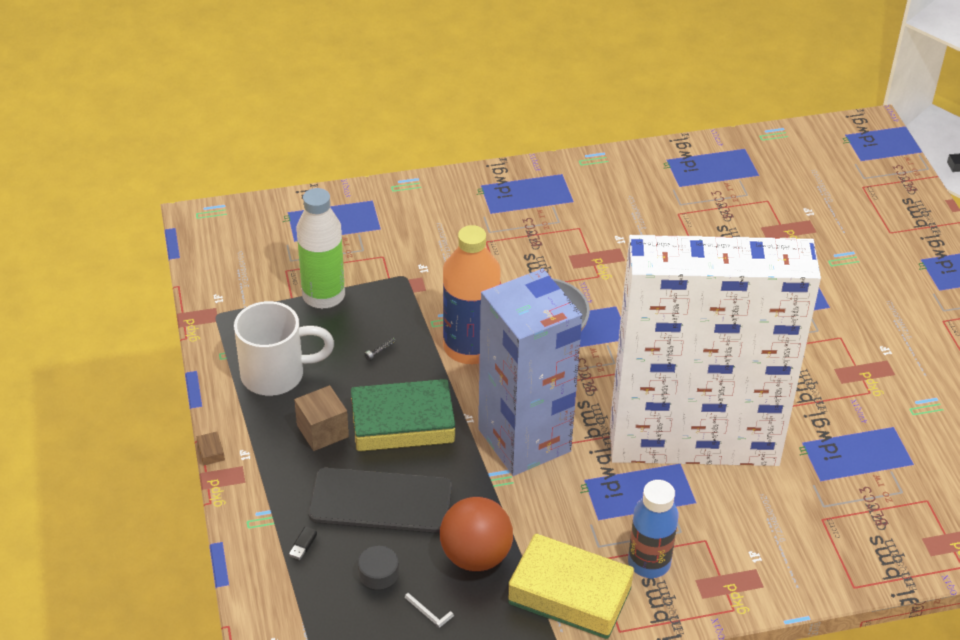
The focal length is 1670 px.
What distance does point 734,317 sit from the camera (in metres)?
1.64

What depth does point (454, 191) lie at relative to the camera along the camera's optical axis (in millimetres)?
2110

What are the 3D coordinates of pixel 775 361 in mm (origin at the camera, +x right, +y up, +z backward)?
(298, -42, -1681)

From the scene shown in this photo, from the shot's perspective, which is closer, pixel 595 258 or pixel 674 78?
pixel 595 258

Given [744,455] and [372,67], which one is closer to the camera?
[744,455]

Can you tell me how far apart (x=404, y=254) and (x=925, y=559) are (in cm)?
71.2

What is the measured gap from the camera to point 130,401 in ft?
9.23

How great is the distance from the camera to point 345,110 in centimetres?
338.1

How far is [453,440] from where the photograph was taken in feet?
5.94

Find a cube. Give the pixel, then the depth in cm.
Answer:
(321, 418), 178.0 cm

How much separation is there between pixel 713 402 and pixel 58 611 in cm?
123.0

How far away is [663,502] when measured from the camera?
1618mm

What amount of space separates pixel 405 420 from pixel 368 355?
0.410 feet

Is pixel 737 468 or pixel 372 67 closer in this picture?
pixel 737 468

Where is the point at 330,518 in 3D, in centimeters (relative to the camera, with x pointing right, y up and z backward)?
(-15.5, -20.6, -172.8)

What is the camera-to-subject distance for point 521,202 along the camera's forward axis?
2.10m

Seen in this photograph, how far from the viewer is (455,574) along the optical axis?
5.545 feet

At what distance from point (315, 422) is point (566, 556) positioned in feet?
1.02
